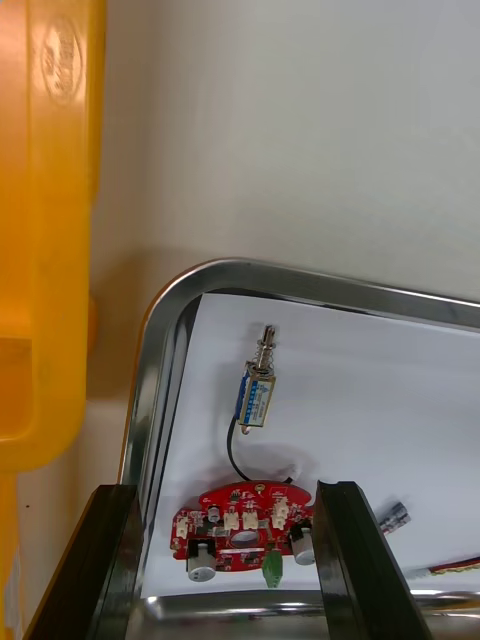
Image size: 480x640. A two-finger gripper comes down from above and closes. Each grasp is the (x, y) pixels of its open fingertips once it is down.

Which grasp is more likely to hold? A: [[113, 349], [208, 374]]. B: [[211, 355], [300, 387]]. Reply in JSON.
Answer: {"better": "B", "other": "misses"}

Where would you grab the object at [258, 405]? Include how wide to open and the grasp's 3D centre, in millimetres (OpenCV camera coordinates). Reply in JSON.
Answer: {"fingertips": [[223, 364], [288, 378]], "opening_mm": 37, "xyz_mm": [14, 32, 205]}

